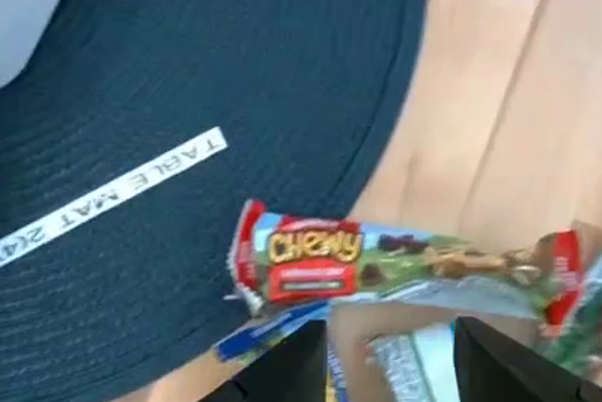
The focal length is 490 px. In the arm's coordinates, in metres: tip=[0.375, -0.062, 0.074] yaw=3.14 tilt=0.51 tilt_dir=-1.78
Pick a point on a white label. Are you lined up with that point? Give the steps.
White label: pixel (106, 197)
Spot straight below the gripper: (352, 337)
Offset right in the picture ≈ -0.094 m
Offset up in the picture ≈ 0.052 m
Picture right, in the arm's axes = (cos(yaw), sin(yaw)) = (cos(3.14), sin(3.14)) = (-1.000, 0.002)
Picture up, in the arm's axes = (-sin(yaw), cos(yaw)) = (-0.002, -1.000)
Move = offset right · picture right + offset up · picture up = -0.094 · (-1.000, 0.002) + 0.052 · (-0.002, -1.000) = (0.094, -0.052) m
Goal = tip + move = (0.375, -0.062) + (0.094, -0.052) = (0.469, -0.114) m
Length of the move = √(0.094² + (-0.052)²) = 0.107 m
Lined up (within 0.02 m)? 0.107 ≥ 0.02, so no
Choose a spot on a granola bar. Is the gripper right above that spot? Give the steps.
Granola bar: pixel (390, 265)
Spot straight below the gripper: (352, 337)
Offset right in the picture ≈ 0.010 m
Offset up in the picture ≈ 0.024 m
Picture right, in the arm's axes = (cos(yaw), sin(yaw)) = (cos(3.14), sin(3.14)) = (-1.000, 0.002)
Picture up, in the arm's axes = (-sin(yaw), cos(yaw)) = (-0.002, -1.000)
Move = offset right · picture right + offset up · picture up = 0.010 · (-1.000, 0.002) + 0.024 · (-0.002, -1.000) = (-0.010, -0.024) m
Goal = tip + move = (0.375, -0.062) + (-0.010, -0.024) = (0.365, -0.086) m
Length of the move = √((-0.010)² + (-0.024)²) = 0.026 m
Lined up (within 0.02 m)? 0.026 ≥ 0.02, so no
